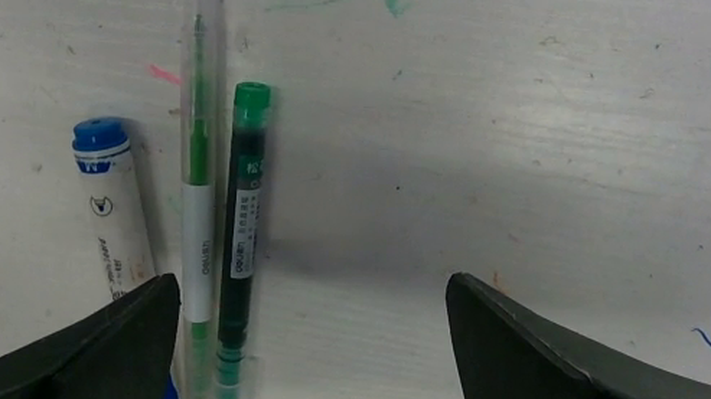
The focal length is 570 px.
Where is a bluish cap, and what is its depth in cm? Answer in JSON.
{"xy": [95, 134], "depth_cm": 15.4}
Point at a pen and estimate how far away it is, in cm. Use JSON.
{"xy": [253, 95], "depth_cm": 15.1}
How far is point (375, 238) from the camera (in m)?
0.170
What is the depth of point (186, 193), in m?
0.167
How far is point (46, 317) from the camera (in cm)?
19.9
